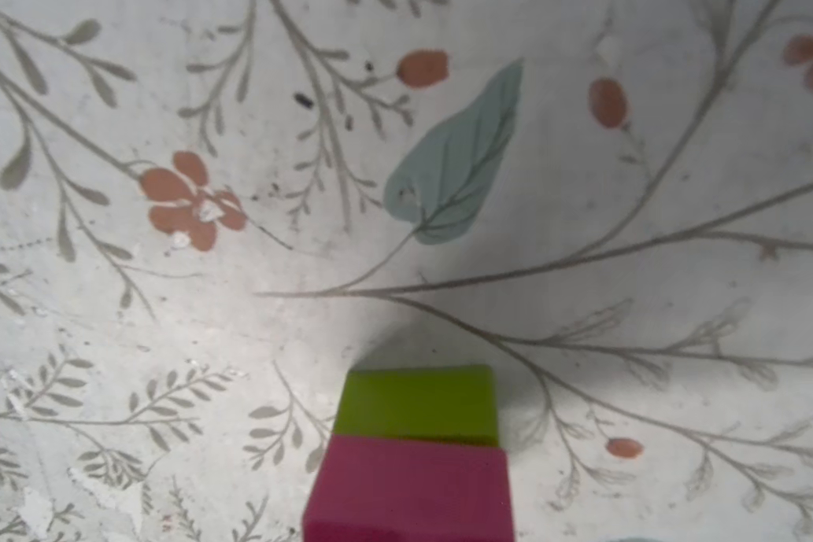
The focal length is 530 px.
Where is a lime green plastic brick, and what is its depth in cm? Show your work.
Location: (437, 405)
Endpoints: (342, 394), (495, 407)
Size in the image = sqrt((495 - 342)**2 + (407 - 394)**2) = 154 px
Physical size ~ 3.0 cm
Depth = focal length * physical size / size in the image = 530 * 3.0 / 154 = 10.3 cm
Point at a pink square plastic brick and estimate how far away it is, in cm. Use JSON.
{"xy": [406, 514], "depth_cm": 8.0}
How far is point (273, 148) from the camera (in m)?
0.10
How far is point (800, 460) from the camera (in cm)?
11.8
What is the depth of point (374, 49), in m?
0.09
